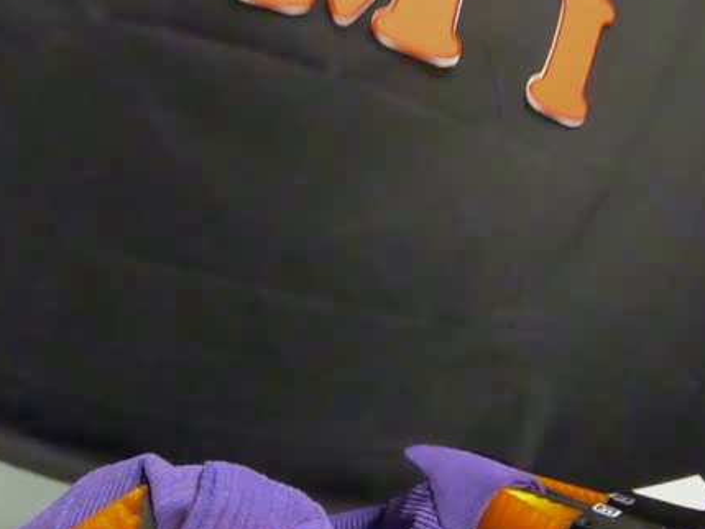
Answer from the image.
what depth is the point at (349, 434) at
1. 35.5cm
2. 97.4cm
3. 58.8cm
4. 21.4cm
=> 2
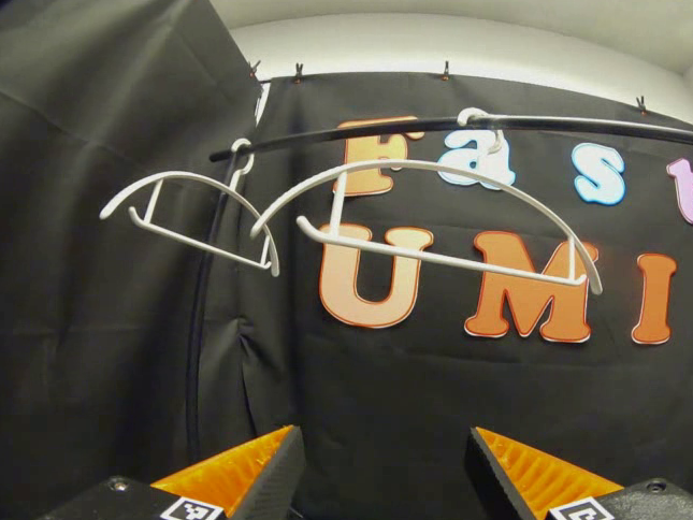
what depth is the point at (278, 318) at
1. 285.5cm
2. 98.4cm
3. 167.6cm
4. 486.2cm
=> 2
